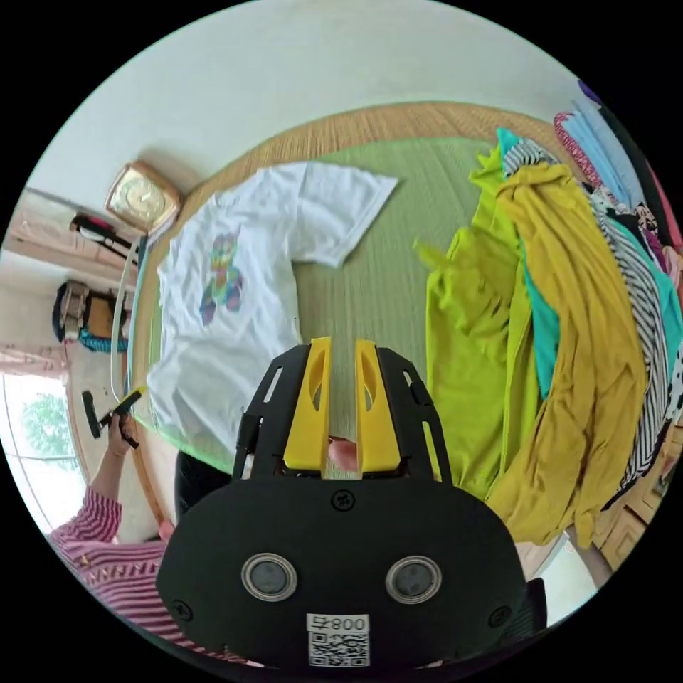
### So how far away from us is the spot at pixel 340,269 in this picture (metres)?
0.339 metres

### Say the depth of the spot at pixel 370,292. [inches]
12.5 inches

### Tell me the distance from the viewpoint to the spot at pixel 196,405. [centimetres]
40.8 centimetres

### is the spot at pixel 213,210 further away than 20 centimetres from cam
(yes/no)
yes

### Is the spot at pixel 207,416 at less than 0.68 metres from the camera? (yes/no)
yes

